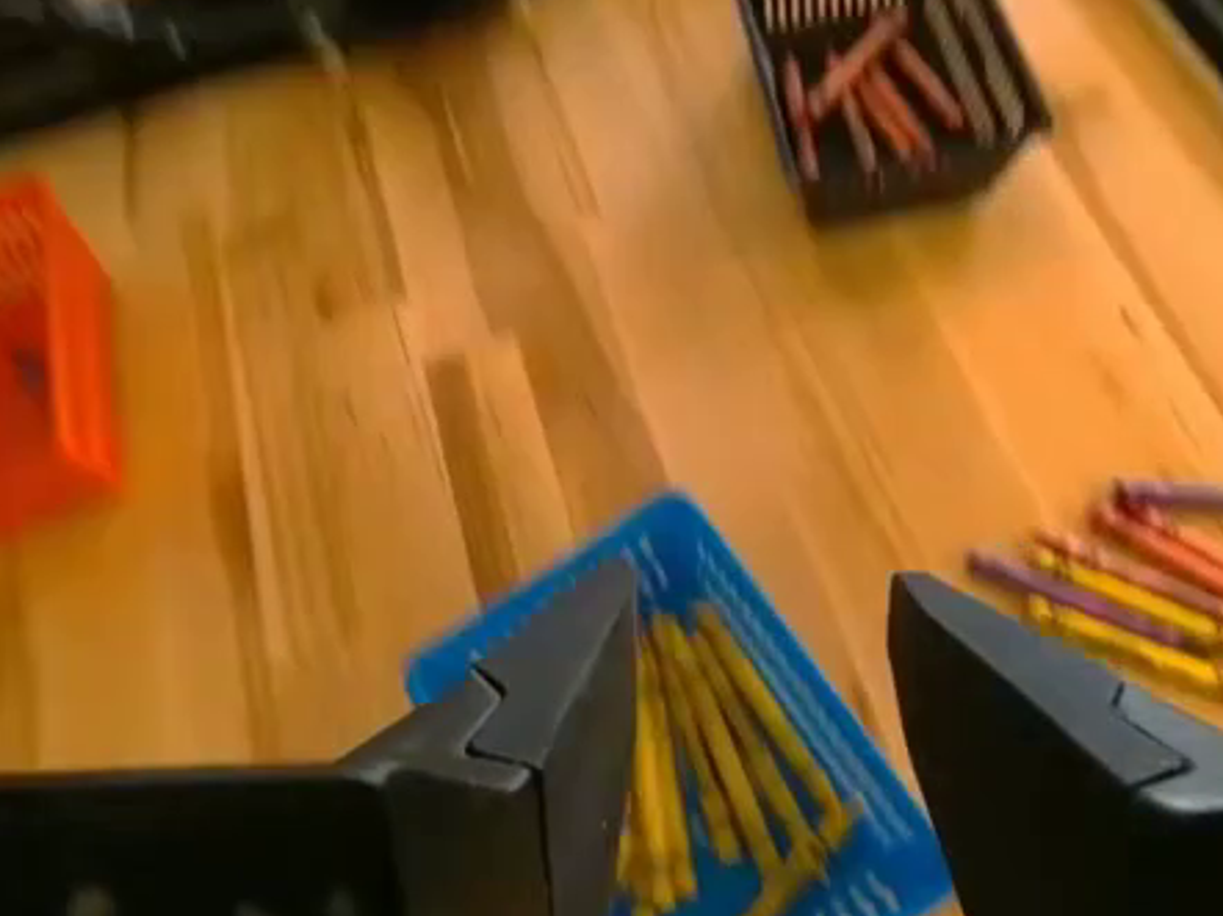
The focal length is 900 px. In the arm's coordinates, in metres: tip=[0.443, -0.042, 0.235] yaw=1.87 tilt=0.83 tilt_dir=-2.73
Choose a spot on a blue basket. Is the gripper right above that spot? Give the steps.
Blue basket: at (886, 886)
Where the gripper would land: (808, 796)
Offset right in the picture ~ 0.023 m
Offset up in the picture ~ -0.029 m
Picture right, in the arm's axes = (cos(yaw), sin(yaw)) = (cos(1.87), sin(1.87)) = (-0.295, 0.956)
Picture up, in the arm's axes = (-sin(yaw), cos(yaw)) = (-0.956, -0.295)
Move = offset right * picture right + offset up * picture up = 0.023 * (-0.295, 0.956) + (-0.029) * (-0.956, -0.295) = (0.021, 0.031) m
New position = tip + move = (0.443, -0.042) + (0.021, 0.031) = (0.464, -0.011) m
Length of the move = sqrt(0.021**2 + 0.031**2) = 0.037 m
Lined up (within 0.02 m)? 0.037 >= 0.02, so no
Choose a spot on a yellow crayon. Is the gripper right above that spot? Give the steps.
Yellow crayon: at (1218, 682)
Where the gripper would land: (808, 796)
Offset right in the picture ~ 0.149 m
Offset up in the picture ~ 0.038 m
Picture right, in the arm's axes = (cos(yaw), sin(yaw)) = (cos(1.87), sin(1.87)) = (-0.295, 0.956)
Picture up, in the arm's axes = (-sin(yaw), cos(yaw)) = (-0.956, -0.295)
Move = offset right * picture right + offset up * picture up = 0.149 * (-0.295, 0.956) + 0.038 * (-0.956, -0.295) = (-0.080, 0.131) m
New position = tip + move = (0.443, -0.042) + (-0.080, 0.131) = (0.363, 0.089) m
Length of the move = sqrt((-0.080)**2 + 0.131**2) = 0.153 m
Lined up (within 0.02 m)? 0.153 >= 0.02, so no
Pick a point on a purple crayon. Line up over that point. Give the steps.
Purple crayon: at (1163, 493)
Where the gripper would land: (808, 796)
Offset right in the picture ~ 0.144 m
Offset up in the picture ~ 0.110 m
Picture right, in the arm's axes = (cos(yaw), sin(yaw)) = (cos(1.87), sin(1.87)) = (-0.295, 0.956)
Picture up, in the arm's axes = (-sin(yaw), cos(yaw)) = (-0.956, -0.295)
Move = offset right * picture right + offset up * picture up = 0.144 * (-0.295, 0.956) + 0.110 * (-0.956, -0.295) = (-0.148, 0.105) m
New position = tip + move = (0.443, -0.042) + (-0.148, 0.105) = (0.295, 0.063) m
Length of the move = sqrt((-0.148)**2 + 0.105**2) = 0.181 m
Lined up before the move (within 0.02 m)? 0.181 >= 0.02, so no
